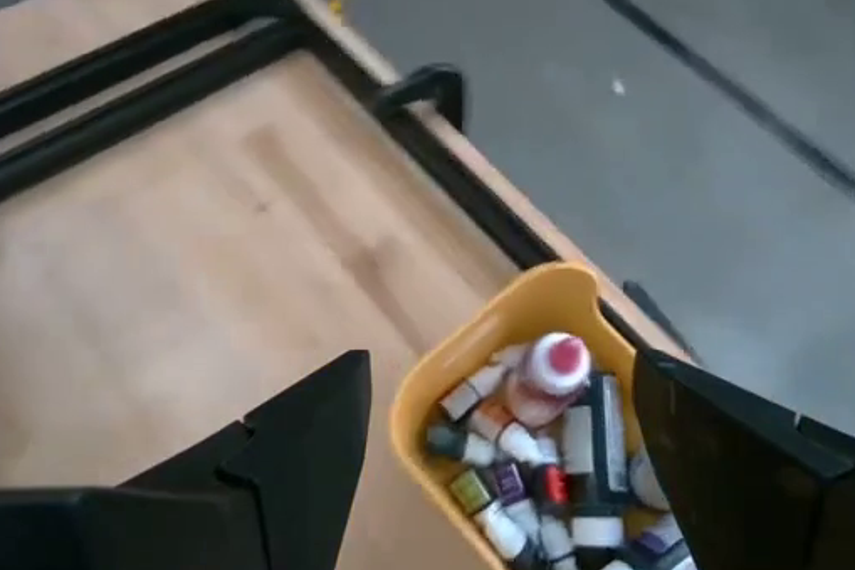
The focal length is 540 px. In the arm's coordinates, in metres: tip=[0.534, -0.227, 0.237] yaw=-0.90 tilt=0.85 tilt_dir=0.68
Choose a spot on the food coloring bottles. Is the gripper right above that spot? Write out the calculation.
Food coloring bottles: at (531, 444)
Spot straight below the gripper: (479, 496)
Offset right in the picture ≈ 0.030 m
Offset up in the picture ≈ 0.027 m
Picture right, in the arm's axes = (cos(yaw), sin(yaw)) = (cos(-0.90), sin(-0.90)) = (0.622, -0.783)
Picture up, in the arm's axes = (-sin(yaw), cos(yaw)) = (0.783, 0.622)
Move = offset right × picture right + offset up × picture up = 0.030 × (0.622, -0.783) + 0.027 × (0.783, 0.622) = (0.040, -0.007) m
New position = tip + move = (0.534, -0.227) + (0.040, -0.007) = (0.574, -0.234) m
Length of the move = √(0.040² + (-0.007)²) = 0.041 m
Lined up (within 0.02 m)? 0.041 ≥ 0.02, so no
